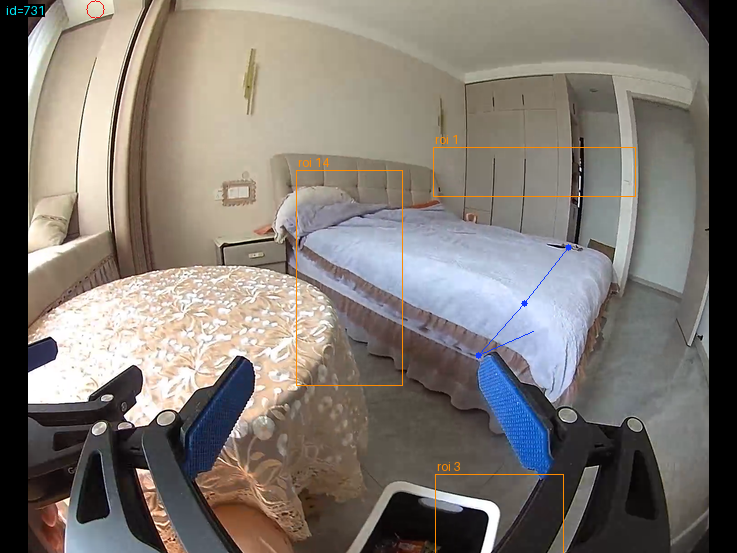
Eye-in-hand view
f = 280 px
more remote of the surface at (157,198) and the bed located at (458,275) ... the surface at (157,198)
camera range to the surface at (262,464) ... 0.7 feet
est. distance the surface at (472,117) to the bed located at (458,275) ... 10.8 feet
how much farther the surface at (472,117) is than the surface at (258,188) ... 3.8 feet
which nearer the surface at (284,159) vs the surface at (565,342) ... the surface at (565,342)
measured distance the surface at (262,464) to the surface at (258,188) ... 6.9 feet
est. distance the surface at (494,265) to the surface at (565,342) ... 1.5 feet
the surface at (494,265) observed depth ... 3.1 feet
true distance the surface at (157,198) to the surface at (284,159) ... 3.3 feet
